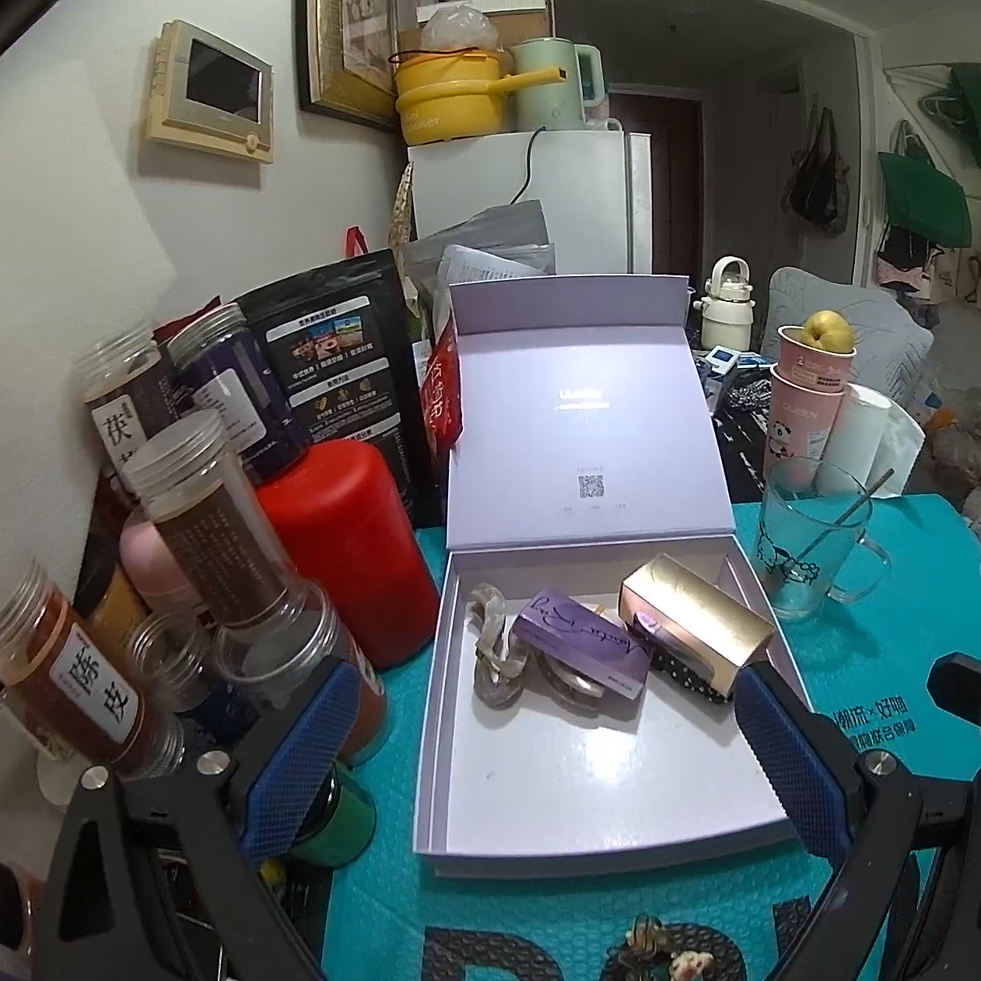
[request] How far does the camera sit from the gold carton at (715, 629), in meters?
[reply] 0.278 meters
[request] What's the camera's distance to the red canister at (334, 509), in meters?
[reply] 0.261 meters
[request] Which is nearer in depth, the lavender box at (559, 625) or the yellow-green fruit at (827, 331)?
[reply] the lavender box
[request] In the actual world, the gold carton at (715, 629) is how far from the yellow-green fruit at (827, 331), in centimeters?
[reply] 31.3 centimeters
